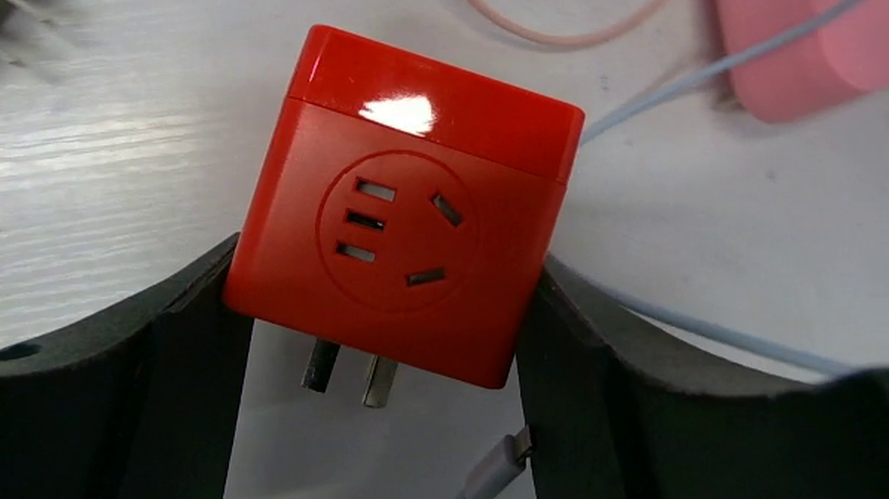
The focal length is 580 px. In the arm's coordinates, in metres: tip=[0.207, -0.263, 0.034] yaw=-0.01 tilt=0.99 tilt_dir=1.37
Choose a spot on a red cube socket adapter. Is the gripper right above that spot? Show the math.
Red cube socket adapter: pixel (411, 189)
Spot straight below the gripper: (387, 251)
Gap right in the image ≈ -0.005 m, ignoring height (the point only appears right of the landing spot because of the viewpoint)
Gap up in the image ≈ 0.013 m
Image right, in the arm's axes = (cos(yaw), sin(yaw)) = (cos(-0.01), sin(-0.01)) = (1.000, -0.010)
Image up, in the arm's axes = (-sin(yaw), cos(yaw)) = (0.010, 1.000)
Move = gap right × image right + gap up × image up = -0.005 × (1.000, -0.010) + 0.013 × (0.010, 1.000) = (-0.005, 0.013) m
Target = tip + move = (0.207, -0.263) + (-0.005, 0.013) = (0.202, -0.250) m
Distance to move = √((-0.005)² + 0.013²) = 0.014 m
Lined up (within 0.02 m)? 0.014 < 0.02, so yes
